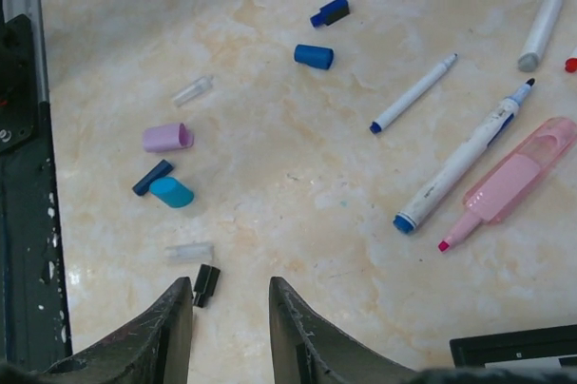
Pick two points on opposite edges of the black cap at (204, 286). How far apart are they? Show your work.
Real size ≈ 3.2 cm
Endpoints: (198, 306), (211, 266)
Apparent size = √((211 − 198)² + (306 − 266)²) = 42 px
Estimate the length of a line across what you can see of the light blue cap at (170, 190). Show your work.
Real size ≈ 3.4 cm
Endpoints: (156, 180), (188, 204)
Apparent size = √((188 − 156)² + (204 − 180)²) = 40 px
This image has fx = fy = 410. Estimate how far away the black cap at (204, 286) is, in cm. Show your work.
Distance = focal length × real size ÷ apparent size = 410 × 3.2 ÷ 42 = 31.2 cm
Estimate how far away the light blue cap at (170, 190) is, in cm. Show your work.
Distance = focal length × real size ÷ apparent size = 410 × 3.4 ÷ 40 = 34.9 cm
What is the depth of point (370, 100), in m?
0.328
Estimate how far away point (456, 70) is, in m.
0.310
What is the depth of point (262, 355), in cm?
29.7
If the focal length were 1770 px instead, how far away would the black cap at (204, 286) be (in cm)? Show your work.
Distance = focal length × real size ÷ apparent size = 1770 × 3.2 ÷ 42 = 134.9 cm
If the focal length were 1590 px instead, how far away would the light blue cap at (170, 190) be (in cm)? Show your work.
Distance = focal length × real size ÷ apparent size = 1590 × 3.4 ÷ 40 = 135.2 cm
